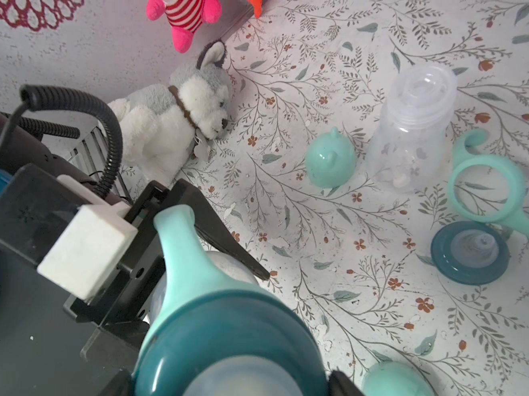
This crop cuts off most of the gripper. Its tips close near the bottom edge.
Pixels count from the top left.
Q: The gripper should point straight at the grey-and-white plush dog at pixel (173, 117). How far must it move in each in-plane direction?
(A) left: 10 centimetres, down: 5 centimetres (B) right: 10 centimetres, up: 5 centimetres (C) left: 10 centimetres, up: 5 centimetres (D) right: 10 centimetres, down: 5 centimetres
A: (C)
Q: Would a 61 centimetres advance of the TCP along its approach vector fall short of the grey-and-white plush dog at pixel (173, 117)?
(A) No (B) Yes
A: (A)
